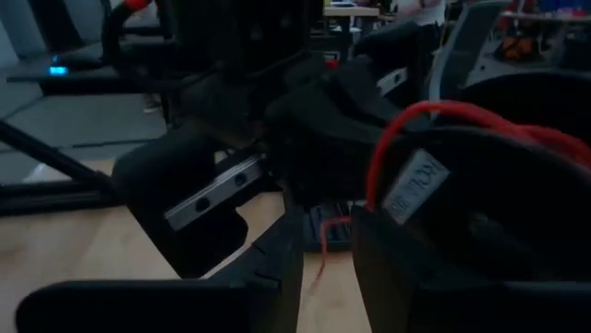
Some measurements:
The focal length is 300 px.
Between the spot at pixel (x=145, y=45) and the spot at pixel (x=259, y=212), the one more in the foreground is the spot at pixel (x=259, y=212).
Seen from the camera, the spot at pixel (x=284, y=107) lies at a depth of 127 mm.
Weighing the spot at pixel (x=392, y=96) against the spot at pixel (x=138, y=139) for camera distance, the nearer is the spot at pixel (x=392, y=96).
